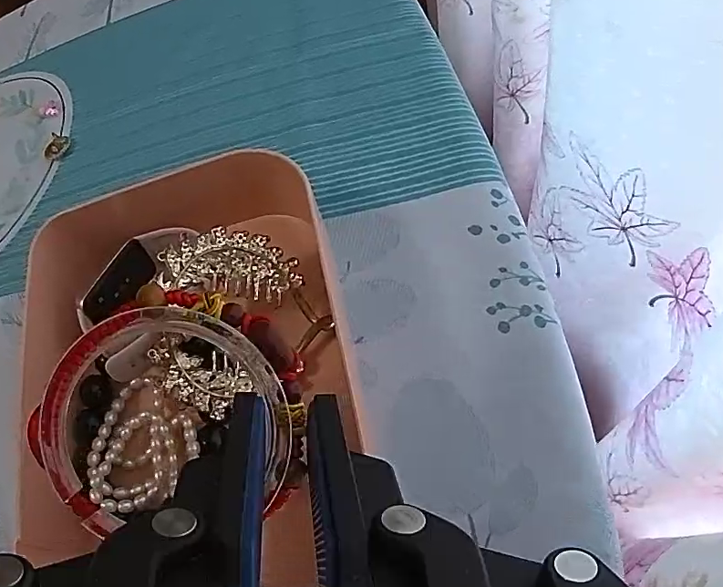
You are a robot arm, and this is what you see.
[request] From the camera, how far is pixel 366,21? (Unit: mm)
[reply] Around 306 mm.
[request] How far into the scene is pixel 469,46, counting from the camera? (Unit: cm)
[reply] The camera is 66.9 cm from pixel 469,46.
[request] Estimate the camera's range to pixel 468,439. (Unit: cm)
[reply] About 19.9 cm from the camera.
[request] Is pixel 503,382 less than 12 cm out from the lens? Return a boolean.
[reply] False
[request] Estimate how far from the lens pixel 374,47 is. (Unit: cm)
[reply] Close to 29.5 cm.
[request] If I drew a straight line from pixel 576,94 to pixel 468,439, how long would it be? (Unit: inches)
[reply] 9.4 in
